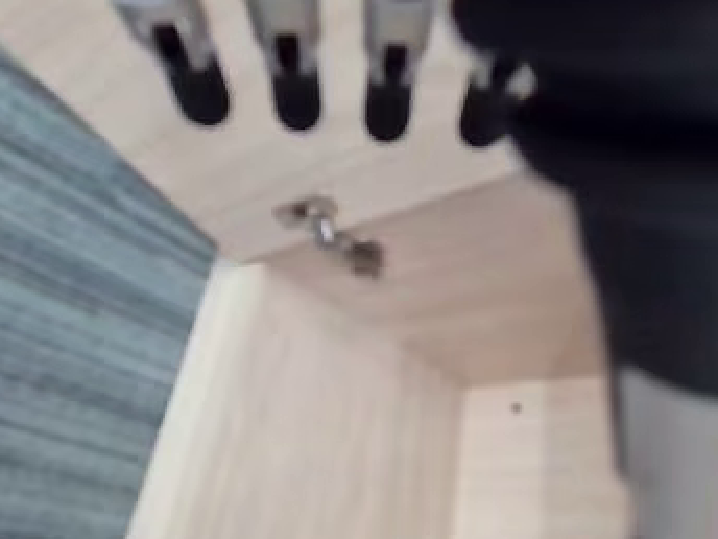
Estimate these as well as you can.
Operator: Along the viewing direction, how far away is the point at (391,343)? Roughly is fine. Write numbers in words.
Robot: sixty-seven centimetres
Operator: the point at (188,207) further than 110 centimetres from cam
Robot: no
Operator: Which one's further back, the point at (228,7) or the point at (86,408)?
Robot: the point at (86,408)
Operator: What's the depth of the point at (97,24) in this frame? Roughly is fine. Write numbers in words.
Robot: forty centimetres
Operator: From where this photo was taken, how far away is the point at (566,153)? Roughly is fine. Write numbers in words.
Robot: five centimetres
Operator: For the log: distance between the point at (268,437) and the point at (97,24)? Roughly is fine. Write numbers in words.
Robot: thirty-three centimetres
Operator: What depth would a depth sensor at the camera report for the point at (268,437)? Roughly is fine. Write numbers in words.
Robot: fifty-three centimetres
